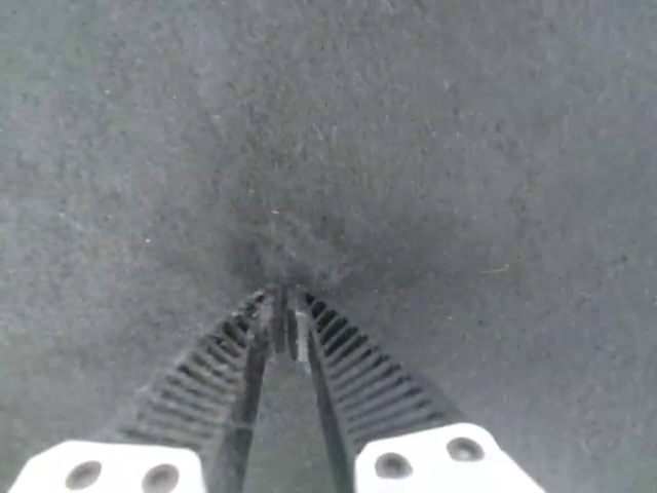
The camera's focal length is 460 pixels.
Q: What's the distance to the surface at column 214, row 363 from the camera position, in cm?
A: 9.6 cm.
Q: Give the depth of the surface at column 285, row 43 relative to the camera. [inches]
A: 4.6 in.
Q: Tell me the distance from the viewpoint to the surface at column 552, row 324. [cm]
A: 13.2 cm.
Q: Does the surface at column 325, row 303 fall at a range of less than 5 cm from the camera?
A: Nope.
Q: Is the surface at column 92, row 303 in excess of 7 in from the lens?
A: Nope.
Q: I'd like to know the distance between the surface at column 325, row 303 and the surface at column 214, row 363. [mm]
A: 32 mm.
